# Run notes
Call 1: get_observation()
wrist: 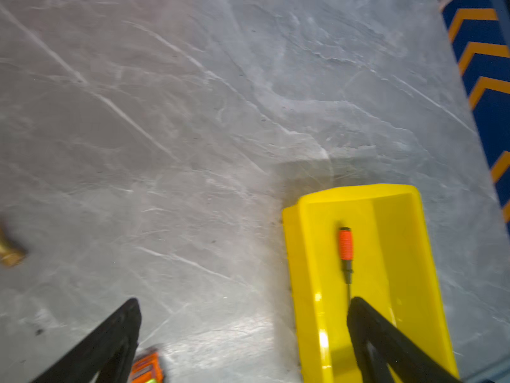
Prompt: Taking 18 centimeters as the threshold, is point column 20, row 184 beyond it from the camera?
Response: yes

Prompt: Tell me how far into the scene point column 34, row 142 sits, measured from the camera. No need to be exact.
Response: 25 centimeters

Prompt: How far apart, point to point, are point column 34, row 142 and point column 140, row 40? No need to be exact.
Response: 19 centimeters

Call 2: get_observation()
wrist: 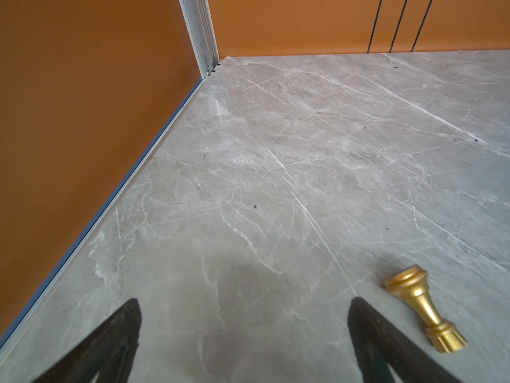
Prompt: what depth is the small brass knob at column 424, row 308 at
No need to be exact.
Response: 15 centimeters

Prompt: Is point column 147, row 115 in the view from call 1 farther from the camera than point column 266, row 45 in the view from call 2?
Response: no

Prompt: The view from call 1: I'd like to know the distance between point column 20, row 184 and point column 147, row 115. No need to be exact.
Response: 16 centimeters

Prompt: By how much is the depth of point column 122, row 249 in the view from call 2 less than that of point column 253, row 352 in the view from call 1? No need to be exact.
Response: 6 centimeters

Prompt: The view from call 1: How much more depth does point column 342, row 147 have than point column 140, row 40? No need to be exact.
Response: 7 centimeters

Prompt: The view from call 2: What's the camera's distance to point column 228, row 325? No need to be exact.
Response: 17 centimeters

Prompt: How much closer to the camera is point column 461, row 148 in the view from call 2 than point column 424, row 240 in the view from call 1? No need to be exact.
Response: 5 centimeters

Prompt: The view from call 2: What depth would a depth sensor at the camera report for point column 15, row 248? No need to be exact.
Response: 23 centimeters

